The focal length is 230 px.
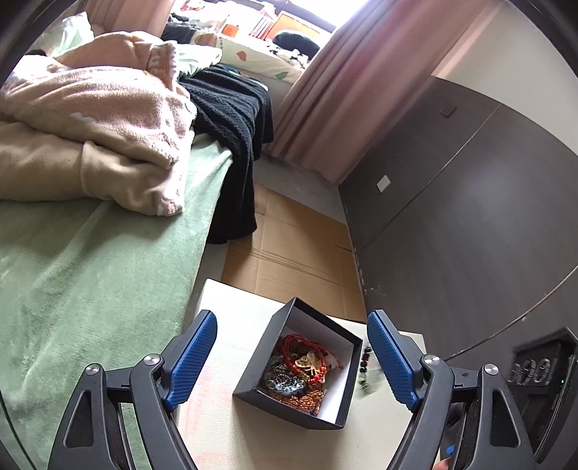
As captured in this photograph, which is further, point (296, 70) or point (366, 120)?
point (366, 120)

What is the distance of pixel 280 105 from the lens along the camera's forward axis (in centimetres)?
124.0

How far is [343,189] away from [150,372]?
1712 millimetres

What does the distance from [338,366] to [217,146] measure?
0.480 meters

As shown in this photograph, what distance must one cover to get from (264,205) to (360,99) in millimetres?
904

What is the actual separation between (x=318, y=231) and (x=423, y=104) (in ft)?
3.492

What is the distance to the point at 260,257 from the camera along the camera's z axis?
0.934m

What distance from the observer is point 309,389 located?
0.673ft

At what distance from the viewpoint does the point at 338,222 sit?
1431 millimetres

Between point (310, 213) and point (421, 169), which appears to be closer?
point (421, 169)

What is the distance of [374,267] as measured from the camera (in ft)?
3.598

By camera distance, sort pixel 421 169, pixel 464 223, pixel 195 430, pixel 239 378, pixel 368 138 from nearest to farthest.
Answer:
pixel 195 430 → pixel 239 378 → pixel 464 223 → pixel 421 169 → pixel 368 138

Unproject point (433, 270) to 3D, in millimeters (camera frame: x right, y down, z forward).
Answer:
(571, 133, 775)

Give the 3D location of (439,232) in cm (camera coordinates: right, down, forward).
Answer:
(62.3, -1.8, 80.8)

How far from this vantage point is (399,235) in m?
1.023

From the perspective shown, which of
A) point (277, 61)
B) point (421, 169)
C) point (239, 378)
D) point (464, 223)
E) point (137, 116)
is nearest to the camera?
point (239, 378)

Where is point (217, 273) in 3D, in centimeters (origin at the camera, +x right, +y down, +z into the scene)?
(-25.3, 13.3, 78.5)

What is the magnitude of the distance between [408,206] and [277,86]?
3.438ft

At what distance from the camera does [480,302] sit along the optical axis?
540 millimetres

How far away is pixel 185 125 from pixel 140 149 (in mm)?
140

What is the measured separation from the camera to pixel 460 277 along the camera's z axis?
65.1 centimetres

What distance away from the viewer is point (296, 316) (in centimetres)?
25.1
